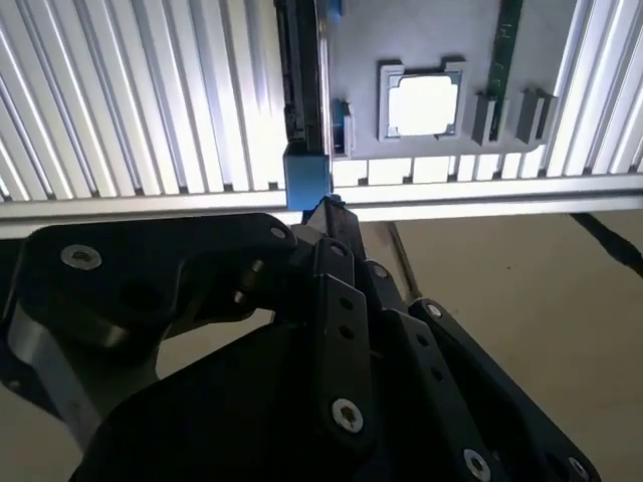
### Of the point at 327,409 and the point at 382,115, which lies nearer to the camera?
point at 327,409

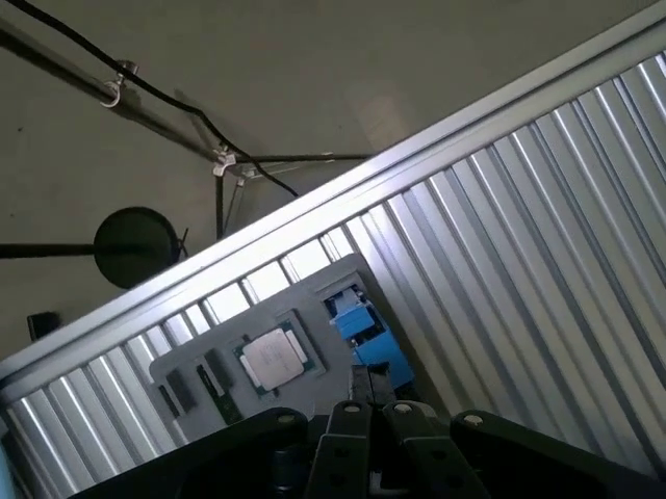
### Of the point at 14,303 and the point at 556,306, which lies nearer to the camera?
point at 556,306

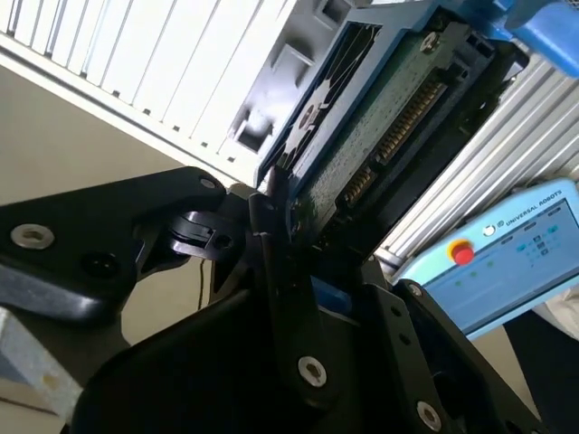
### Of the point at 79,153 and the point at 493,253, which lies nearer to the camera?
point at 493,253

